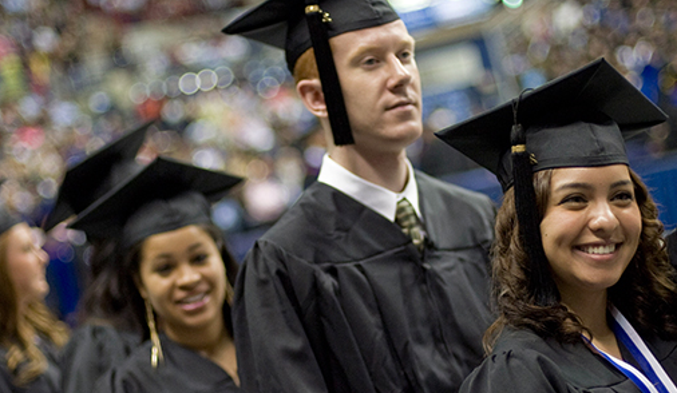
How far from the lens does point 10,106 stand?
52.8ft

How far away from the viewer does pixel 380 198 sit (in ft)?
7.43

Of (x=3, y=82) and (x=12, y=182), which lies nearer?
(x=12, y=182)

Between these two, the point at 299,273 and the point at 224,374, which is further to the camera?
the point at 224,374

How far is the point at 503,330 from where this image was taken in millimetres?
1648

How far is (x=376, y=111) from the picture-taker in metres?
2.20

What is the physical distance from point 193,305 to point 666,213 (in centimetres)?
513

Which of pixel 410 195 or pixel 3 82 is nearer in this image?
pixel 410 195

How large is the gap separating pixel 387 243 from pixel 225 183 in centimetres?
98

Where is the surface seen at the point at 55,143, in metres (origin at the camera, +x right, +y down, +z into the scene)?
(-5.35, -1.00, 14.79)

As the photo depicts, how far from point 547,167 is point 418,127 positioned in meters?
0.65

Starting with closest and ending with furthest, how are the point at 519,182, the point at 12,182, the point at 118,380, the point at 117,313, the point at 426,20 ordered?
the point at 519,182 → the point at 118,380 → the point at 117,313 → the point at 12,182 → the point at 426,20

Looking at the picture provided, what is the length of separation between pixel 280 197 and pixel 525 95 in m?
10.2

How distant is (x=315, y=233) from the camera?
2.22 meters

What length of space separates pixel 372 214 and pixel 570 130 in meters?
0.73

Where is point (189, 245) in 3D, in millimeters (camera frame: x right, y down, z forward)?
(-511, 168, 2665)

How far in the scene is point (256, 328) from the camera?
2.09 meters

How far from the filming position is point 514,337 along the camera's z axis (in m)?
1.58

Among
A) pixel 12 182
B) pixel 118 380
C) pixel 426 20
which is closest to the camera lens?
pixel 118 380

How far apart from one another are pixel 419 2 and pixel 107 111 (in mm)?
6969

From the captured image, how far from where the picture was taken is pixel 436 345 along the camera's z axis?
2.12 m

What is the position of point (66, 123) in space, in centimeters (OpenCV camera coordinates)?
(-552, -148, 1586)

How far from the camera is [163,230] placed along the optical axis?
2681 millimetres
